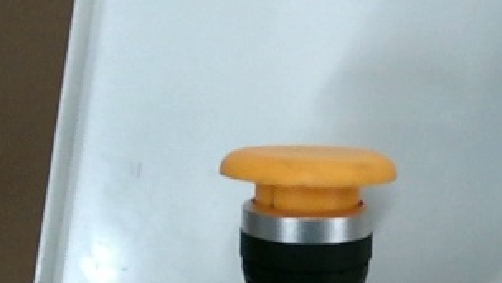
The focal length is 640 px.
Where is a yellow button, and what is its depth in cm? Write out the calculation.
Pixel: (301, 179)
Edge pixels: (246, 181), (390, 181)
Apparent span = 390 - 246 = 144 px
Actual span: about 3.2 cm
Depth = focal length * actual span / apparent span = 640 * 3.2 / 144 = 14.2 cm
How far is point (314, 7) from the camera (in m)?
0.195
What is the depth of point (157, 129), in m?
0.201
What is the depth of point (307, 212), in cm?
13.9
